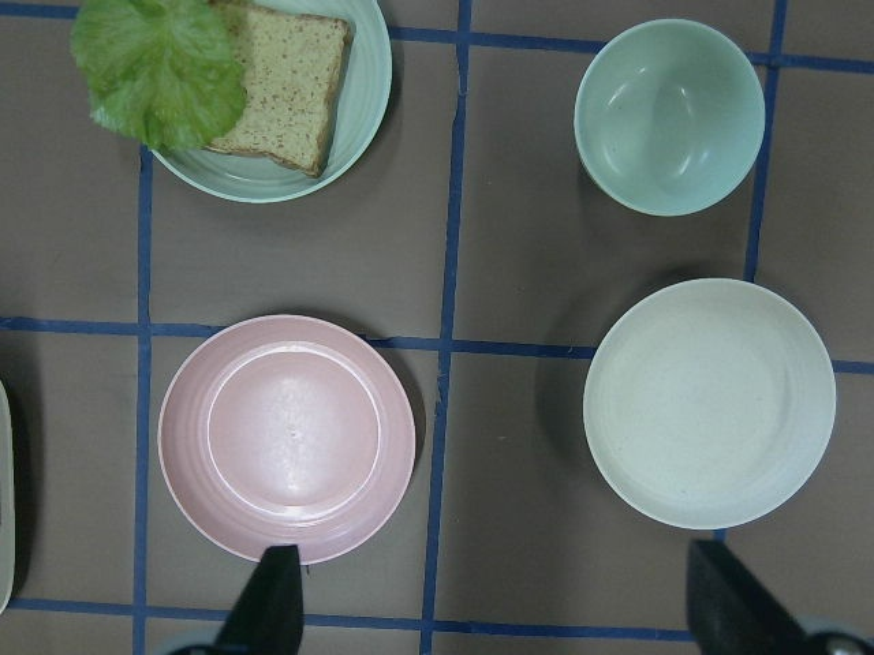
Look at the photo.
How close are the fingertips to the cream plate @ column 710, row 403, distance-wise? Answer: 41.4 cm.
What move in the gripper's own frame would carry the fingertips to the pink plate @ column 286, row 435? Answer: Left 14.2 cm, down 7.0 cm and forward 35.4 cm.
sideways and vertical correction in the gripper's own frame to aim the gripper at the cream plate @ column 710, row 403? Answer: Right 20.5 cm and down 4.3 cm.
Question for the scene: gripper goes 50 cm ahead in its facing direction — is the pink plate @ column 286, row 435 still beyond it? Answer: No.
